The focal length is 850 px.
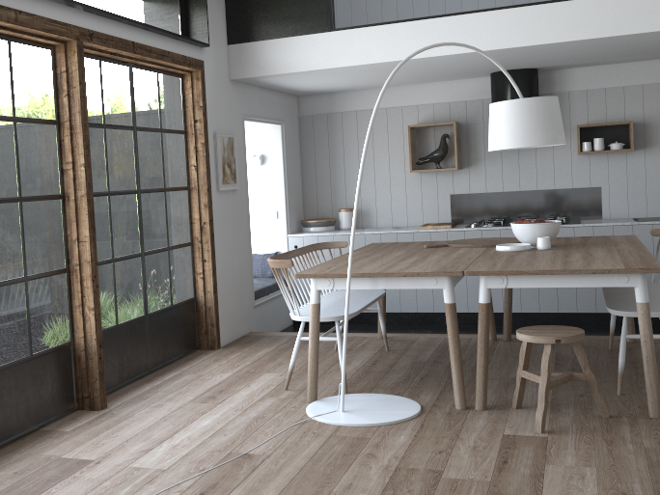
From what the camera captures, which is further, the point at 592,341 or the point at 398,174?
the point at 398,174

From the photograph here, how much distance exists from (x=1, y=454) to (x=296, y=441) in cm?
148

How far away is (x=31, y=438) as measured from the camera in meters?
4.39

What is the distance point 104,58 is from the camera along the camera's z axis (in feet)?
17.5

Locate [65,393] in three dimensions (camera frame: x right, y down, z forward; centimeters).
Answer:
(-153, 85, 481)

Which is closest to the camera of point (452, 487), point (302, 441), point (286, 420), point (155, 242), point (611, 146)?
point (452, 487)

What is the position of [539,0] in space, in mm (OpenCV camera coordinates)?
(1508, -1804, 6432)

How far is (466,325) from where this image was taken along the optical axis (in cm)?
804

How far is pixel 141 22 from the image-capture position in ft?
17.7

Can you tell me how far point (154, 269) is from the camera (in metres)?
5.95

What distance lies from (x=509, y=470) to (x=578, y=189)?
4943 millimetres

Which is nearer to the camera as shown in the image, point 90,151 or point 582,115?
point 90,151

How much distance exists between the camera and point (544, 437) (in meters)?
4.21

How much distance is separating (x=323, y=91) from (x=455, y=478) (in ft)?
18.1

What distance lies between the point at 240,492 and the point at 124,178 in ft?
8.79

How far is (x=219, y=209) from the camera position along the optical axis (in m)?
6.75

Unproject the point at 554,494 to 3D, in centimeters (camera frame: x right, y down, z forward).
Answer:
(86, 96, 349)

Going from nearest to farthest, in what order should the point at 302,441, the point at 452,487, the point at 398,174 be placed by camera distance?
1. the point at 452,487
2. the point at 302,441
3. the point at 398,174

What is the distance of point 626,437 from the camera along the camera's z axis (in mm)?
4187

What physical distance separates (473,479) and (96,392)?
7.61 feet

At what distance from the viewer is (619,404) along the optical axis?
4.75m

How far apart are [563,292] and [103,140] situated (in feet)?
14.4

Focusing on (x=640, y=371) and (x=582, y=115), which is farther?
(x=582, y=115)
